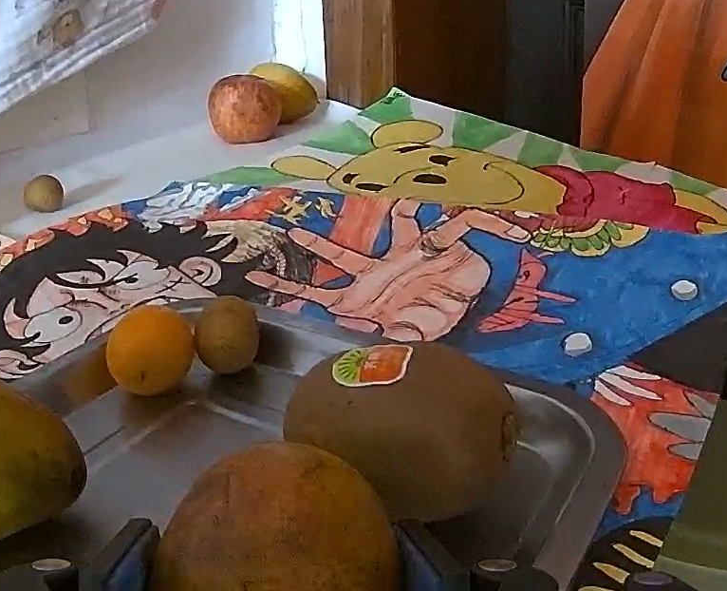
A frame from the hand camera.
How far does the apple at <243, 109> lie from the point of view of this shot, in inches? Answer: 22.1 inches
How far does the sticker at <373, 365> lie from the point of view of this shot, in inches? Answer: 7.0 inches
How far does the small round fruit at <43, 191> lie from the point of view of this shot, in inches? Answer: 17.2 inches
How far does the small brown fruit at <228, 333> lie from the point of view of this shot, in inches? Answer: 10.1 inches
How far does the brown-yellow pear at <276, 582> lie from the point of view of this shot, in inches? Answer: 4.1 inches
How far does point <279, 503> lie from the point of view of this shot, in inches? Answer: 4.5 inches
